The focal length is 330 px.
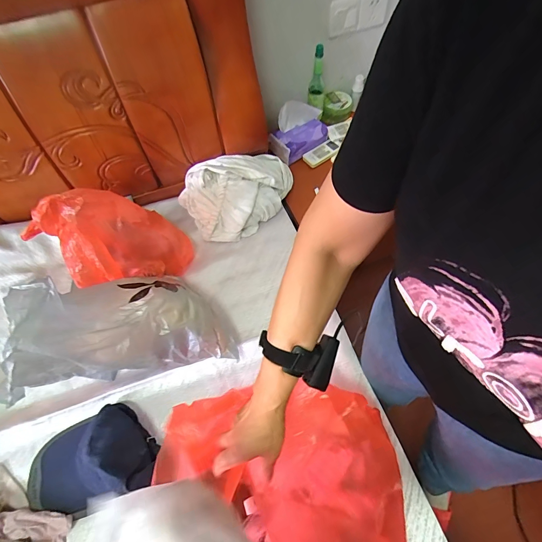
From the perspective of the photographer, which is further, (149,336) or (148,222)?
(148,222)

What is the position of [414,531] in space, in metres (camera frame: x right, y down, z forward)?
(0.253, 0.458, 0.582)

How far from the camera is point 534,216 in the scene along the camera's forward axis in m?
0.300

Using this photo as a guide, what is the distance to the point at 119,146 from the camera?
77.3cm

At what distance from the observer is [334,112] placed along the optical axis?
3.424ft

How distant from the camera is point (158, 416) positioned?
68.1cm

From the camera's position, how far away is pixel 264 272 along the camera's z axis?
835 millimetres

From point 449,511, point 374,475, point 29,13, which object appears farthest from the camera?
point 449,511

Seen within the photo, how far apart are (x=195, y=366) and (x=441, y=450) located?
0.506 meters

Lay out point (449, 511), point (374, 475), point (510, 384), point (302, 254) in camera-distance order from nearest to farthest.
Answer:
point (510, 384) → point (302, 254) → point (374, 475) → point (449, 511)

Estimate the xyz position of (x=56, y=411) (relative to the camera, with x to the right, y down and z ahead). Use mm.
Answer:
(-442, 290, 683)

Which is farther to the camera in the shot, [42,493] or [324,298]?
[42,493]

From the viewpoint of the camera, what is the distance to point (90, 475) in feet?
1.893

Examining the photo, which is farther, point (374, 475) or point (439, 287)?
point (374, 475)

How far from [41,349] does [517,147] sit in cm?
58.1

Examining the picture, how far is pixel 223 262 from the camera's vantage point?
857 millimetres

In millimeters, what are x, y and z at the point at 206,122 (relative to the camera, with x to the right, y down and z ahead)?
(-176, -407, 906)

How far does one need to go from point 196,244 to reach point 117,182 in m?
0.254

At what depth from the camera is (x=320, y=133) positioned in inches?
39.13

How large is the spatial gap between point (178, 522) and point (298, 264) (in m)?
0.252

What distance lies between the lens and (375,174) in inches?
12.54

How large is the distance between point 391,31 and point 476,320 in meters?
0.212

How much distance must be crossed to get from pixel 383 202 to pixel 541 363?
187 millimetres
